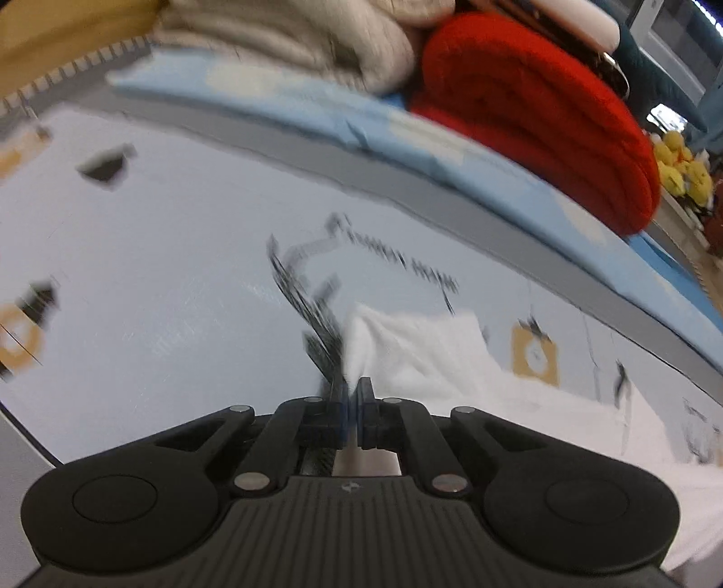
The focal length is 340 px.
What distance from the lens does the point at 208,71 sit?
38.6 cm

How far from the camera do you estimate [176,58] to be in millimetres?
395

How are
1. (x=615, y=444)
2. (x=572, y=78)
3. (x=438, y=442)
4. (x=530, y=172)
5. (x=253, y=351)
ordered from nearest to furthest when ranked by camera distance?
(x=438, y=442), (x=253, y=351), (x=615, y=444), (x=572, y=78), (x=530, y=172)

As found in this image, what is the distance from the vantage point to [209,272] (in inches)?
8.77

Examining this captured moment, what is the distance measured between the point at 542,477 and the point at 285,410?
0.241 feet

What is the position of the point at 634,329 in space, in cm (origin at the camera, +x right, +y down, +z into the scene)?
(41.2, 3.7, 36.6)

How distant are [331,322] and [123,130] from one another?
1.122 feet

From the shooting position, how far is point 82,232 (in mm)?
205

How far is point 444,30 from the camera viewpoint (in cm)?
39.5

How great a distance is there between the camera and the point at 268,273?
23.7cm

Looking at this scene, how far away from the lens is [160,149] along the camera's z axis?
285mm

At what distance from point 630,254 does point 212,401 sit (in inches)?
26.48

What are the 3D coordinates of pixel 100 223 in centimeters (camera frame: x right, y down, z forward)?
(-20.8, -6.6, 21.5)

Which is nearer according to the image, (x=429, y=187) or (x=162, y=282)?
(x=162, y=282)

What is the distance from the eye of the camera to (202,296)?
210 millimetres

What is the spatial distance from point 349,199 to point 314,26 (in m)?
0.354

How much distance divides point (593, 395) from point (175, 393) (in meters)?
0.357

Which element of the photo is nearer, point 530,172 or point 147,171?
point 147,171

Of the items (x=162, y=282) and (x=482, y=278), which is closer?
(x=162, y=282)

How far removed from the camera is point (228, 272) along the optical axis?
0.745 feet

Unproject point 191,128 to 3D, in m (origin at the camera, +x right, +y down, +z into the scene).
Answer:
(-0.186, -0.202, 0.319)

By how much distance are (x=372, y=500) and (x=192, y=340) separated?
0.561ft

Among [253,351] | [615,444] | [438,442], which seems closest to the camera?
[438,442]
